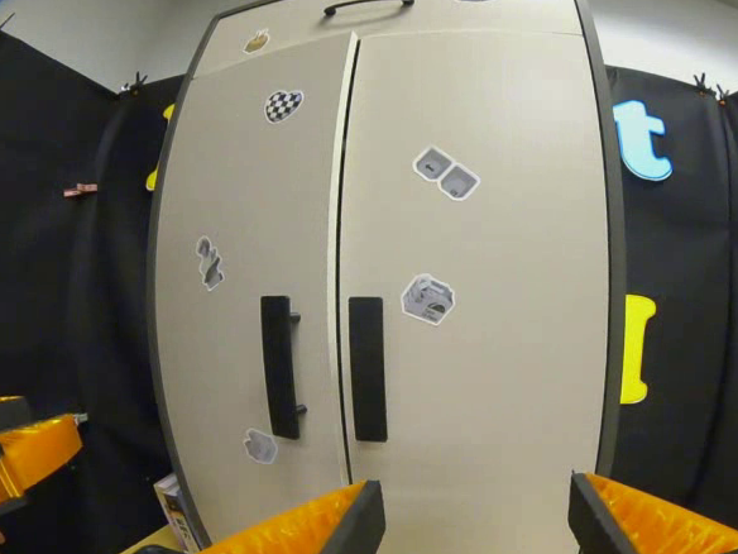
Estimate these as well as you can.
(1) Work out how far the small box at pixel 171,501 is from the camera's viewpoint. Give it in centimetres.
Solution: About 66.5 cm from the camera.
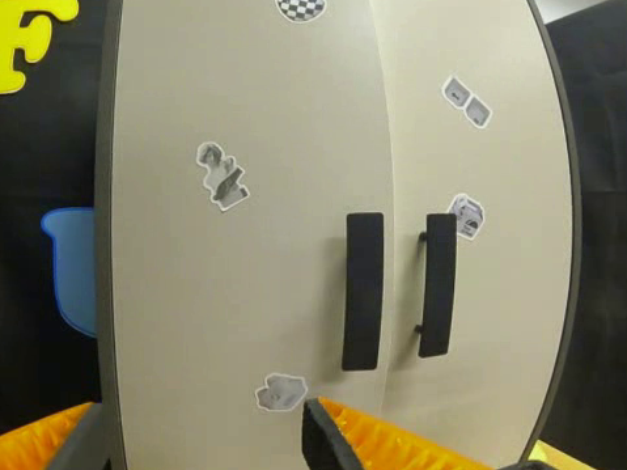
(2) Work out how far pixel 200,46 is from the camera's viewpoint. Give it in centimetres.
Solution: About 34.2 cm from the camera.
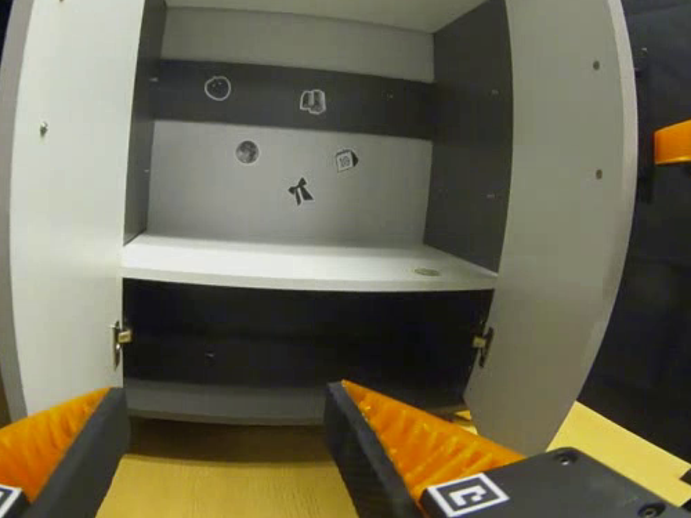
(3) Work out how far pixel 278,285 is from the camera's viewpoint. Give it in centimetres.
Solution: About 49.6 cm from the camera.
